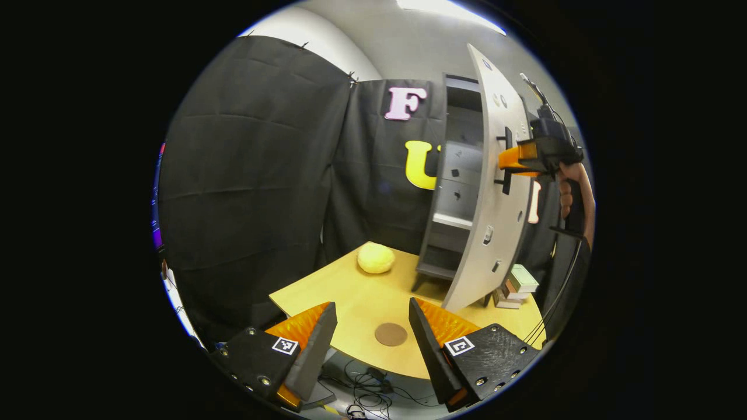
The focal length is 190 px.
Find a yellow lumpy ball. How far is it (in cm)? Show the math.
Position in the image: (374, 254)
Edge pixels: (357, 254), (392, 263)
Apparent size = sqrt((392 - 357)**2 + (263 - 254)**2) = 36 px
Actual size ~ 16.5 cm
Distance from the camera = focal length * actual size / apparent size = 190 * 16.5 / 36 = 87.1 cm
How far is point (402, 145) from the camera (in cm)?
108.8
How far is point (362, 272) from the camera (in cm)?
80.4
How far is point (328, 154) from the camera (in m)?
1.25
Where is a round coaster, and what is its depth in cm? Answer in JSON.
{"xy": [390, 333], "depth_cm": 44.2}
